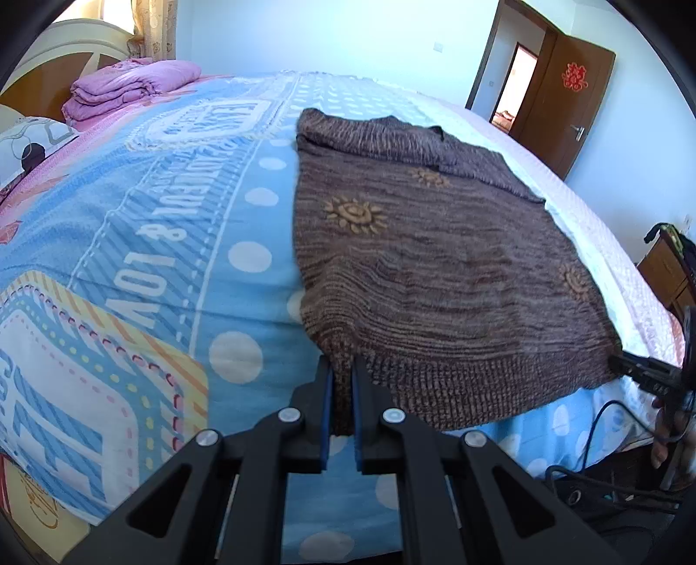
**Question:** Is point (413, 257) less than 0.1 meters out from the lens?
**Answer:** no

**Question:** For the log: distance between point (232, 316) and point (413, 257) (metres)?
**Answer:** 0.135

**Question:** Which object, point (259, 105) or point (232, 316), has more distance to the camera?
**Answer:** point (259, 105)

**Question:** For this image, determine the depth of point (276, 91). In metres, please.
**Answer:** 0.532

